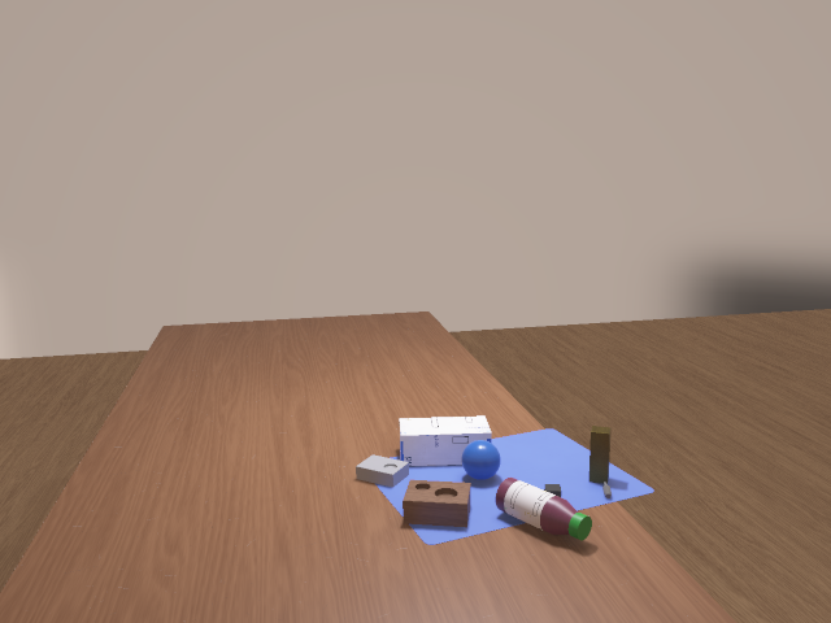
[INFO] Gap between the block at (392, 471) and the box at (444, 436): 0.8 inches
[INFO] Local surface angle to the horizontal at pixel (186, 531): 0°
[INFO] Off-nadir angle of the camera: 78°
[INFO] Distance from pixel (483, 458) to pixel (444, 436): 3.4 inches
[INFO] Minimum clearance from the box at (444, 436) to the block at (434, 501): 4.4 inches
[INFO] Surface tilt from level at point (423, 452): 90°
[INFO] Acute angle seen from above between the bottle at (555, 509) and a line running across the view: 48°
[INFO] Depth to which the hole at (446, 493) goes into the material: 0.3 inches
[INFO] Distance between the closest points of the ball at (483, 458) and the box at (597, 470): 5.0 inches
